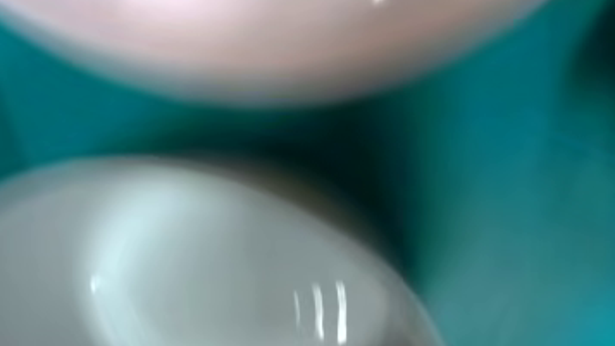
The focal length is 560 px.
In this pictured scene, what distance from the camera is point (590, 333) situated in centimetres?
14.9

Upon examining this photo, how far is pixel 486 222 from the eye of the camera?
0.144 meters

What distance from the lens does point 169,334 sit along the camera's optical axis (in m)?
0.173

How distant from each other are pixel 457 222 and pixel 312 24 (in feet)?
0.204

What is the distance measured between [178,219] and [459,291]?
0.079 metres

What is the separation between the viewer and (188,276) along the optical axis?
0.164 m

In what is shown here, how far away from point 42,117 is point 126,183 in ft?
0.106

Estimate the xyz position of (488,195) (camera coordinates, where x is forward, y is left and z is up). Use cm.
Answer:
(14.1, -4.7, -0.6)

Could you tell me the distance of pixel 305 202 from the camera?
14.9 cm

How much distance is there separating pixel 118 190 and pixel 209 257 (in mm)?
29

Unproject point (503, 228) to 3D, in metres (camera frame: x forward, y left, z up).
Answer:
(0.143, -0.052, -0.015)

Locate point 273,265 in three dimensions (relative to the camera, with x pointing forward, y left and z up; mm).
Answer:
(157, 9, -26)

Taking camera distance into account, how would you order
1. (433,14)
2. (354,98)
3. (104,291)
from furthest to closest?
(104,291), (354,98), (433,14)

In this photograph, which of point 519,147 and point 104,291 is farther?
point 104,291

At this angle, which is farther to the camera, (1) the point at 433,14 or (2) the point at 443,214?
(2) the point at 443,214

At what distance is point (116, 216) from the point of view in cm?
15.4

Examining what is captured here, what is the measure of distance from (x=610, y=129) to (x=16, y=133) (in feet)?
0.507

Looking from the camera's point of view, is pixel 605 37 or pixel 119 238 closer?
pixel 605 37

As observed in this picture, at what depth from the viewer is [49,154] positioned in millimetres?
166

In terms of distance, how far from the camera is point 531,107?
0.431 ft

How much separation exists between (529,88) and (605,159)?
27 millimetres

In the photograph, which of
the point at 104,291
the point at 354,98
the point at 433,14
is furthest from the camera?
the point at 104,291

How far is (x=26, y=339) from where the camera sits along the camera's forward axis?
0.507ft
